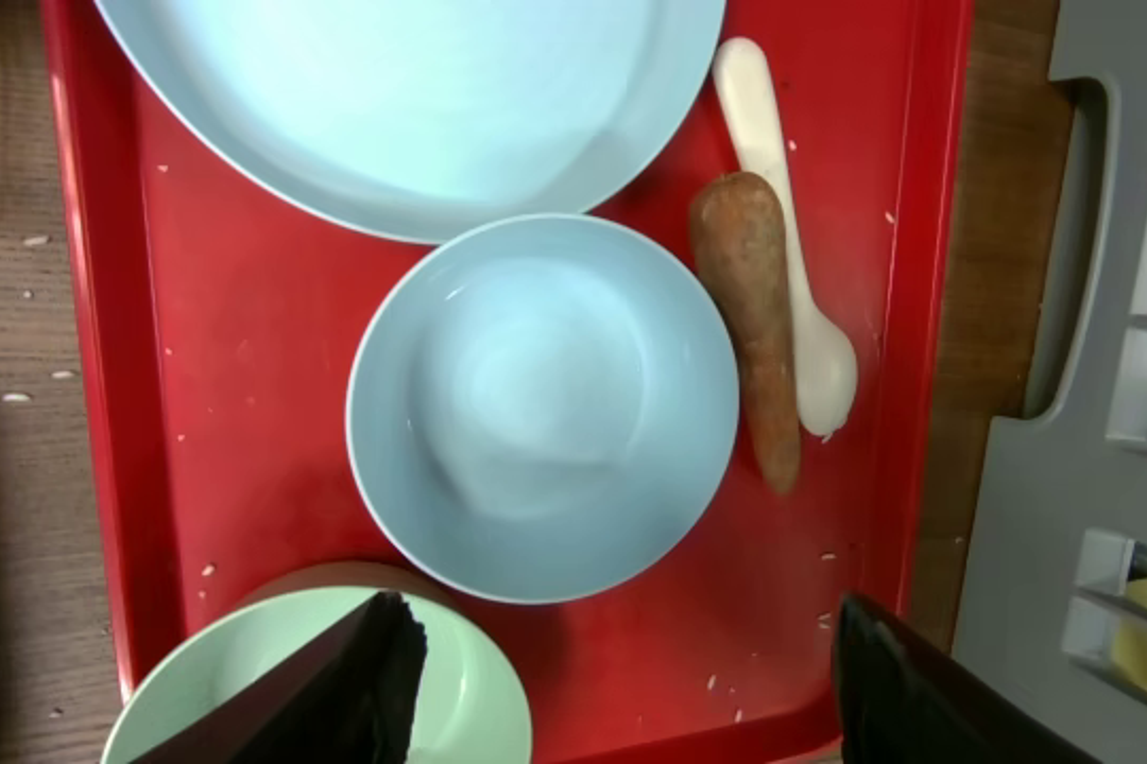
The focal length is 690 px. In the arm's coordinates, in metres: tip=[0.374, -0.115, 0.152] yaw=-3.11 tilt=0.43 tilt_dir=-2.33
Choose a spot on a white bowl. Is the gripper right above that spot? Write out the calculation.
White bowl: at (542, 404)
Going straight down, the gripper lands at: (486, 412)
Error right in the picture ≈ 0.021 m
Error up in the picture ≈ 0.001 m
Picture right, in the arm's axes = (cos(yaw), sin(yaw)) = (cos(-3.11), sin(-3.11)) = (-1.000, -0.032)
Picture up, in the arm's axes = (-sin(yaw), cos(yaw)) = (0.032, -1.000)
Move = error right * picture right + error up * picture up = 0.021 * (-1.000, -0.032) + 0.001 * (0.032, -1.000) = (-0.021, -0.002) m
Target = tip + move = (0.374, -0.115) + (-0.021, -0.002) = (0.353, -0.117) m
Length of the move = sqrt((-0.021)^2 + (-0.002)^2) = 0.021 m
Lined up (within 0.02 m)? 0.021 >= 0.02, so no
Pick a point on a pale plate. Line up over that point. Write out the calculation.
Pale plate: at (404, 107)
Going straight down, the gripper lands at: (486, 412)
Error right in the picture ≈ -0.024 m
Error up in the picture ≈ 0.101 m
Picture right, in the arm's axes = (cos(yaw), sin(yaw)) = (cos(-3.11), sin(-3.11)) = (-1.000, -0.032)
Picture up, in the arm's axes = (-sin(yaw), cos(yaw)) = (0.032, -1.000)
Move = error right * picture right + error up * picture up = -0.024 * (-1.000, -0.032) + 0.101 * (0.032, -1.000) = (0.027, -0.100) m
Target = tip + move = (0.374, -0.115) + (0.027, -0.100) = (0.401, -0.215) m
Length of the move = sqrt(0.027^2 + (-0.100)^2) = 0.104 m
Lined up before moving (within 0.02 m)? 0.104 >= 0.02, so no
